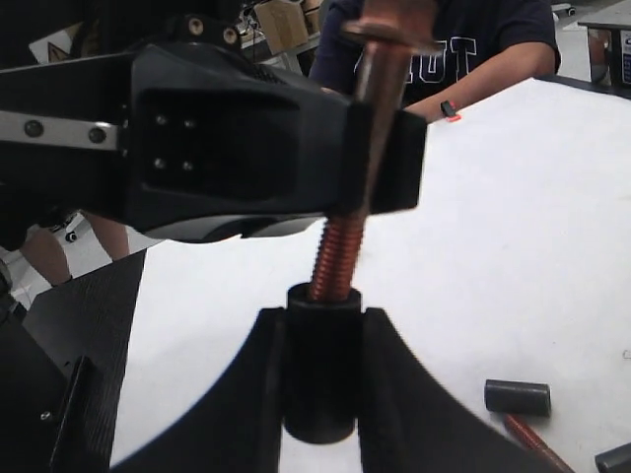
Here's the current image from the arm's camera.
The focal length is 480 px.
depth to the black sleeve at <319, 360>: 4.2 inches
depth to the loose sleeve at <516, 395>: 11.0 inches
depth to the bolt at <531, 439>: 10.2 inches
depth to point <517, 138>: 23.2 inches
depth to point <586, 395>: 11.1 inches
depth to point <568, 101>: 24.9 inches
point <467, 123> distance from viewpoint: 26.6 inches
